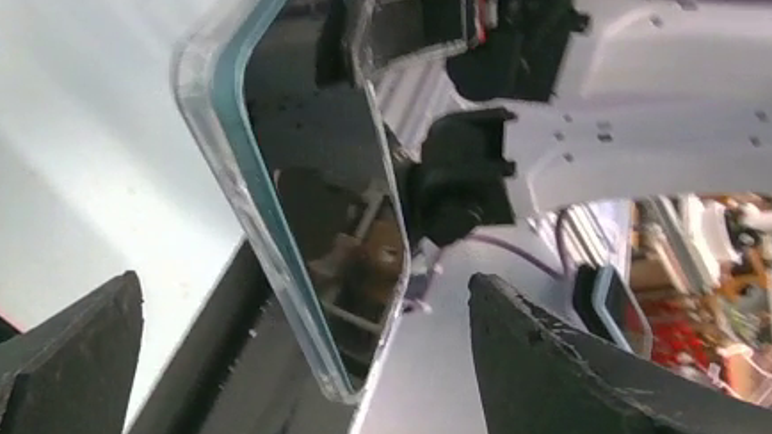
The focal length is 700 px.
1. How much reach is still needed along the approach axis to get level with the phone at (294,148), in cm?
5.6 centimetres.
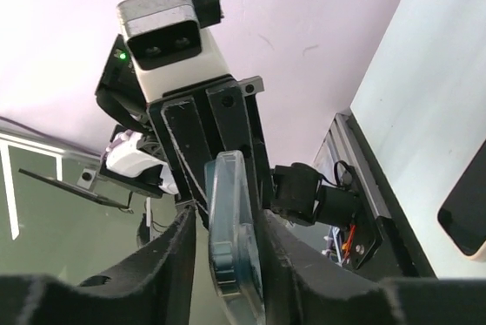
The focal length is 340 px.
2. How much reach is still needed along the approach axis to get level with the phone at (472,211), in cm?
8.7 centimetres.
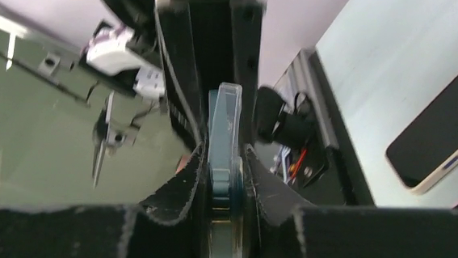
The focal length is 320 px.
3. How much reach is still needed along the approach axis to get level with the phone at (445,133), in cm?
9.9 centimetres.
